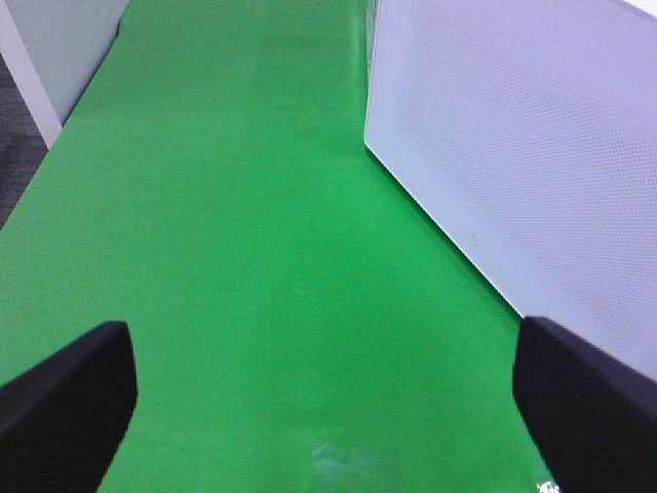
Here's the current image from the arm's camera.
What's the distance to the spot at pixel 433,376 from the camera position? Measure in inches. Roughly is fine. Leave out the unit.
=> 15
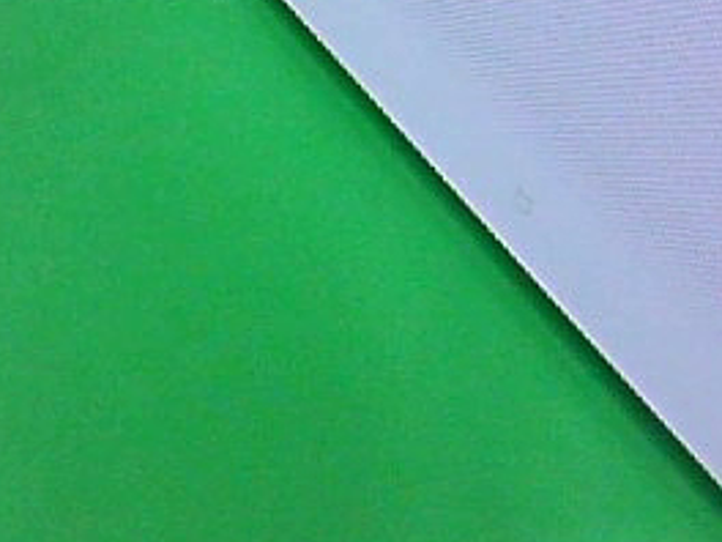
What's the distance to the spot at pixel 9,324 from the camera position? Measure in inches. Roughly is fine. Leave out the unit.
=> 17
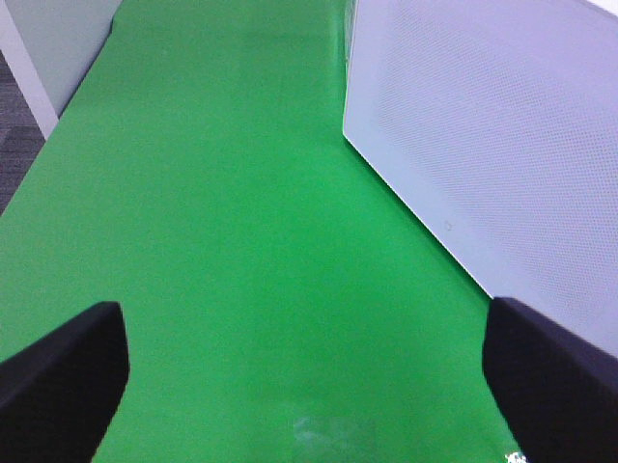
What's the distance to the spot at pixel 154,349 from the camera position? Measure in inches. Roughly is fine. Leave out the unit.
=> 15
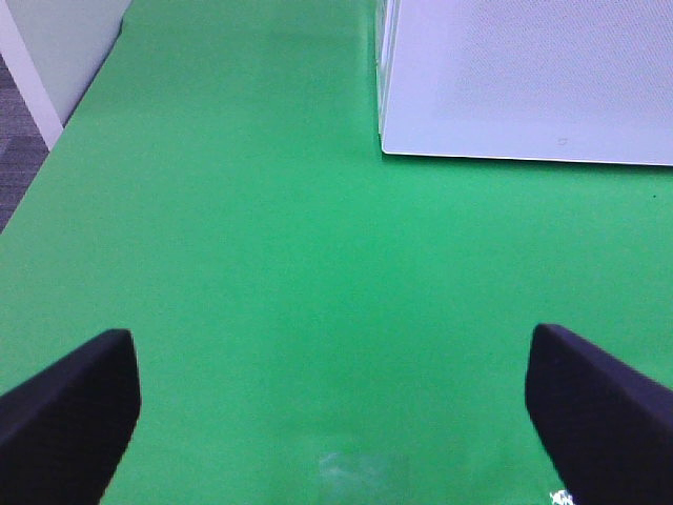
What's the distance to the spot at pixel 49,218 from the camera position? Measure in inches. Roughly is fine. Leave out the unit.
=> 19
